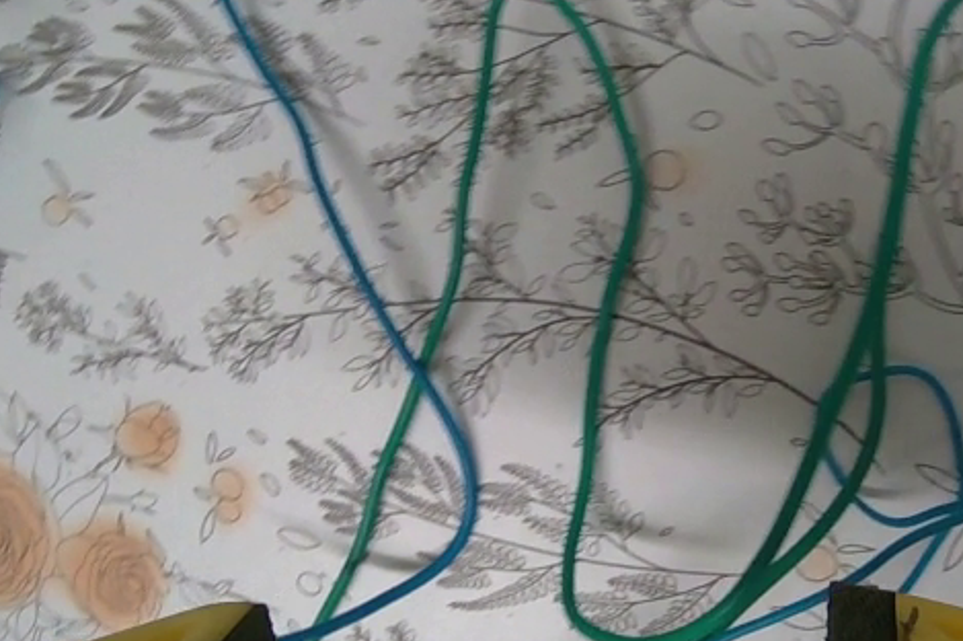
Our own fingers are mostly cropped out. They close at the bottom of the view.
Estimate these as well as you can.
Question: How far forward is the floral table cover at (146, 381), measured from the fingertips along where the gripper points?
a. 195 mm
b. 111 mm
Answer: b

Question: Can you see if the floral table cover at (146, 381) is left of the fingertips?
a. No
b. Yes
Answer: b

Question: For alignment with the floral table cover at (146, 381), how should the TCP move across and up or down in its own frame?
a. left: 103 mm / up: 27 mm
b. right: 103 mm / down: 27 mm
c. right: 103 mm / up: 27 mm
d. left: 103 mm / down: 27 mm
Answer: d

